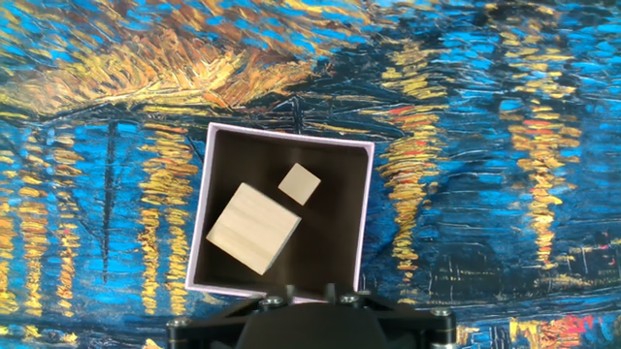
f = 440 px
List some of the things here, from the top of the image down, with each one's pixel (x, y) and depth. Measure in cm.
wooden block: [299, 183]; 42.3 cm
wooden block: [252, 228]; 39.3 cm
open square box: [325, 248]; 44.2 cm

